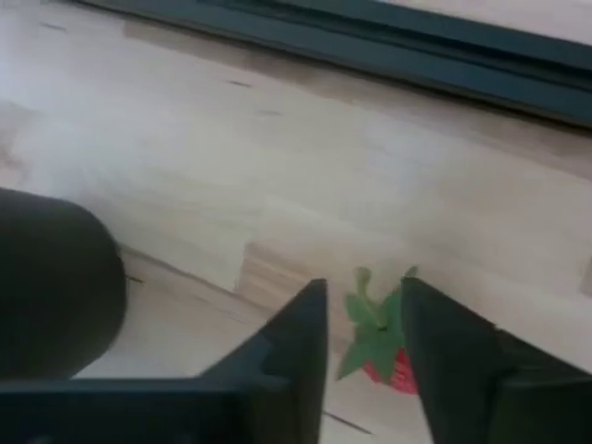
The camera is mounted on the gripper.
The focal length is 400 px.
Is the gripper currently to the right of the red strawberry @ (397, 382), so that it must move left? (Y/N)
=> N
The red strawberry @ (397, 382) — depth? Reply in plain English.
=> Roughly 14.5 cm from the viewpoint.
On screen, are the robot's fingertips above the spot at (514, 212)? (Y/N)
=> N.
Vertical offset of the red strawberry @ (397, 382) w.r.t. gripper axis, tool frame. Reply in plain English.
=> Around 5.0 cm down, I think.
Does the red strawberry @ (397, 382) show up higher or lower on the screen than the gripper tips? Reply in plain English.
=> In the image, the red strawberry @ (397, 382) appears lower than the gripper tips.
